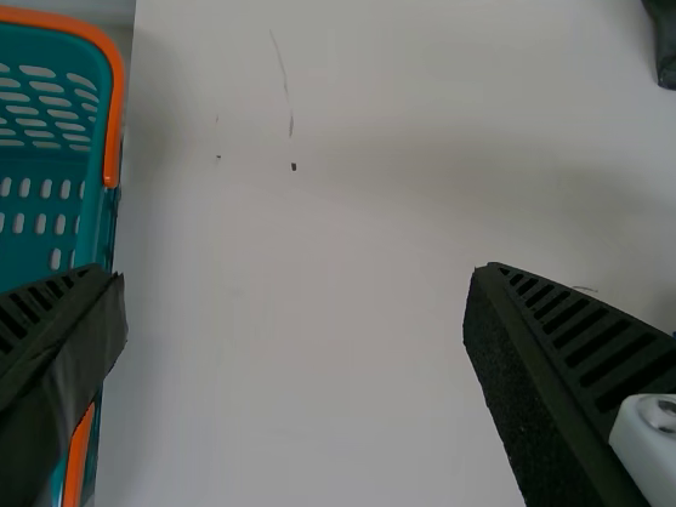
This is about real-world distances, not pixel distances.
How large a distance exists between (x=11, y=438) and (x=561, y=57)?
49.4 cm

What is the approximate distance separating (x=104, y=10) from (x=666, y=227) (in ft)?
1.922

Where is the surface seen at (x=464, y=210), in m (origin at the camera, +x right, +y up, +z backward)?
(0.102, 0.035, -0.383)

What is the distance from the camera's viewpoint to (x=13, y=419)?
2.76 inches

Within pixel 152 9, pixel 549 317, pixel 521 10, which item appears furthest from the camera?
pixel 521 10

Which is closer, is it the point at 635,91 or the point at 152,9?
the point at 152,9

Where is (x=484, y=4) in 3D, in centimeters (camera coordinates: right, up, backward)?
(13.7, 23.3, -43.3)

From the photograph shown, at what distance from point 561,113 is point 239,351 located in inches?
13.52

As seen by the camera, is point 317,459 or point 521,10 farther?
point 521,10

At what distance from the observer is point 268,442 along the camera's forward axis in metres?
0.319

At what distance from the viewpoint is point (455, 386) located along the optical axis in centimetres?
35.1

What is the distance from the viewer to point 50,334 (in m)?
0.084

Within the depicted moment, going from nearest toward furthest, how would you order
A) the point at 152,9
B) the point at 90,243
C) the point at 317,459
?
1. the point at 90,243
2. the point at 317,459
3. the point at 152,9

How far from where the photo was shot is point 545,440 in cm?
7.7

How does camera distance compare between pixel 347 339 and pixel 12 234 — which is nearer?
pixel 347 339

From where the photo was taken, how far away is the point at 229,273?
339 millimetres

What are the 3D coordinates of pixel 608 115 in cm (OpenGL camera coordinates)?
(24.8, 12.6, -43.1)

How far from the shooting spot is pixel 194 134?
1.175ft

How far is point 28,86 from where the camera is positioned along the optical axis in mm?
361

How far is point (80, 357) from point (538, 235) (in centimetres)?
37.1

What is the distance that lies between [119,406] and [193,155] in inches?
7.22

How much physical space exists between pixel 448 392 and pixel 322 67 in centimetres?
27.6

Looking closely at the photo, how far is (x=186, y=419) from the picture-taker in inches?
12.32
